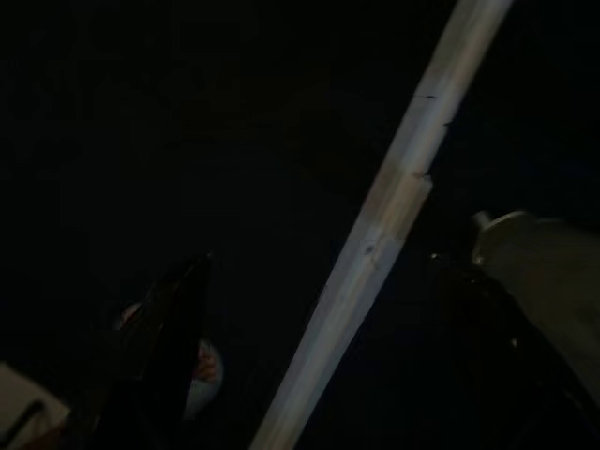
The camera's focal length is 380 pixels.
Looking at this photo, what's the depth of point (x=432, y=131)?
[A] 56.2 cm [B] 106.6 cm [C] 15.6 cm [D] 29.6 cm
[A] 56.2 cm
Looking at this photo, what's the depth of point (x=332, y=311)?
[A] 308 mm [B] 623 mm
[B] 623 mm
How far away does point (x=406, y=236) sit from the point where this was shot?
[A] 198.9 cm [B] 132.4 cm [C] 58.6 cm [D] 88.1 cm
[C] 58.6 cm
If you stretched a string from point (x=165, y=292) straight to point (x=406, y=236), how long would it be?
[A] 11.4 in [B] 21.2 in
[B] 21.2 in
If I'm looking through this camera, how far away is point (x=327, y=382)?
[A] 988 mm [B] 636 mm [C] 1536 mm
[B] 636 mm
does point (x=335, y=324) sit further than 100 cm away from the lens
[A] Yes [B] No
[B] No
